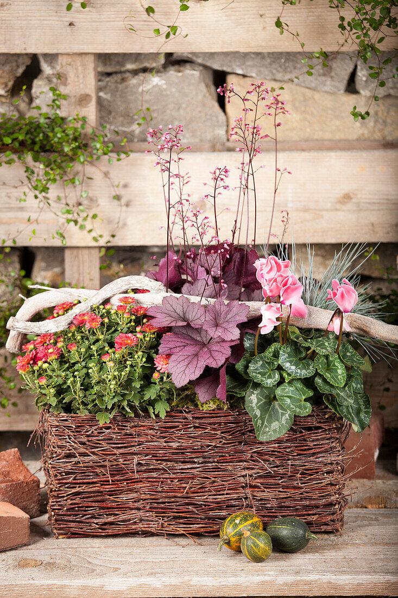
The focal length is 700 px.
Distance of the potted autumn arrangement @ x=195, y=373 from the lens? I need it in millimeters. 869 millimeters
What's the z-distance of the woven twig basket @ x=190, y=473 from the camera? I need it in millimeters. 940 millimeters
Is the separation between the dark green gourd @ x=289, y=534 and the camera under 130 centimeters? yes
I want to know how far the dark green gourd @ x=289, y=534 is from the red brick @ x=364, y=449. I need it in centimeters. 29.8 centimeters
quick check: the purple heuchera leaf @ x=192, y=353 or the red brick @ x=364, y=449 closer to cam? the purple heuchera leaf
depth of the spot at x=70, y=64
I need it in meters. 1.289 meters
